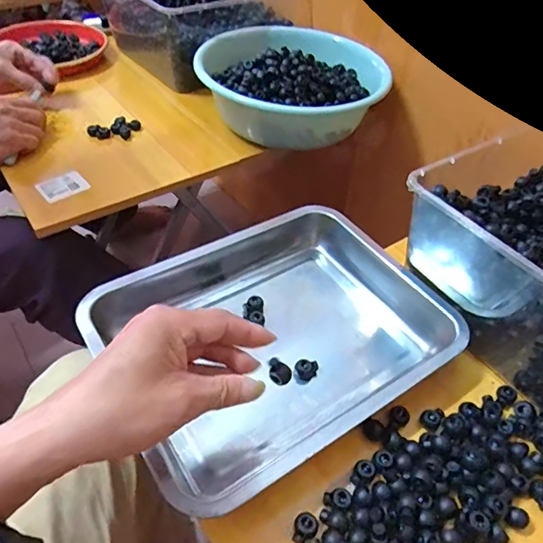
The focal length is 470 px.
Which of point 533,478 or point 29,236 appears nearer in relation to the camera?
point 533,478

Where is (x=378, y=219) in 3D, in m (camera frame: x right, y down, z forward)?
(0.208, -0.102, 0.913)

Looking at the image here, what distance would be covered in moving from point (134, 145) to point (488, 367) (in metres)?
0.599

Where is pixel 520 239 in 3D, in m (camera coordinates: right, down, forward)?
(0.276, -0.036, 0.518)

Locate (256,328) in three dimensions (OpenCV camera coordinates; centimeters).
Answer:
(-1.0, 3.9, 31.8)

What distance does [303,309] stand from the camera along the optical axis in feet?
1.708

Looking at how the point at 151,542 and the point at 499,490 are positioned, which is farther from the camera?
the point at 151,542

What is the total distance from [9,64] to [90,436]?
721 millimetres

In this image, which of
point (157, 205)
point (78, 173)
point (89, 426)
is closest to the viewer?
point (89, 426)

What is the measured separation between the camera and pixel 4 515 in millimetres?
262

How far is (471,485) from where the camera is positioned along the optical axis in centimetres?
37.3

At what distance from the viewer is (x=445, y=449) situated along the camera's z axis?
0.389 metres

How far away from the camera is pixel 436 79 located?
2.474ft

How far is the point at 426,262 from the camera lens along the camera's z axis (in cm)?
48.0

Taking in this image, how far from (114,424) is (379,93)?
0.626m

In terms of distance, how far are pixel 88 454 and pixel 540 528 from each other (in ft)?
1.134

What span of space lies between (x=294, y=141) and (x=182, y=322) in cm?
49.1

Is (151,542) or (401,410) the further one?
(151,542)

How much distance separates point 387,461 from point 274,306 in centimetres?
19.7

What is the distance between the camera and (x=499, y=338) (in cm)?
44.3

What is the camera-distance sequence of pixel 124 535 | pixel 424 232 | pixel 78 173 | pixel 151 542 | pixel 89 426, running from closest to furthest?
pixel 89 426
pixel 124 535
pixel 424 232
pixel 151 542
pixel 78 173

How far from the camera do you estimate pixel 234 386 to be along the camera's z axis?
303mm

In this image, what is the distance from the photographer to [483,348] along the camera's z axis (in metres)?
0.463
